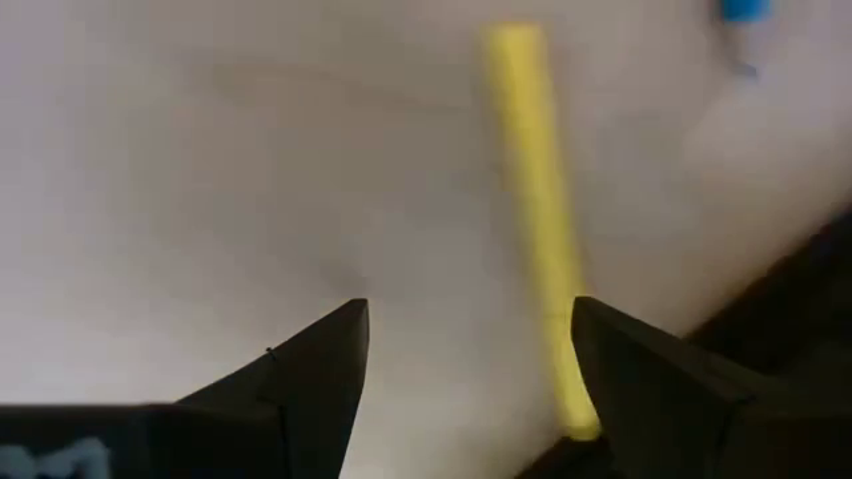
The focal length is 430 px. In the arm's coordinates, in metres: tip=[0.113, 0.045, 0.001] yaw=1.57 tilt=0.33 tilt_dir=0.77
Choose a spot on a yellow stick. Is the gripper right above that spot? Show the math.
Yellow stick: pixel (541, 228)
Going straight down, the gripper lands at: (456, 284)
Gap right in the image ≈ 0.023 m
Gap up in the image ≈ 0.015 m
Image right, in the arm's axes = (cos(yaw), sin(yaw)) = (cos(1.57), sin(1.57)) = (0.001, 1.000)
Image up, in the arm's axes = (-sin(yaw), cos(yaw)) = (-1.000, 0.001)
Move = gap right × image right + gap up × image up = 0.023 × (0.001, 1.000) + 0.015 × (-1.000, 0.001) = (-0.015, 0.023) m
Goal = tip + move = (0.113, 0.045) + (-0.015, 0.023) = (0.098, 0.068) m
Distance to move = √((-0.015)² + 0.023²) = 0.027 m
Lined up (within 0.02 m)? 0.027 ≥ 0.02, so no
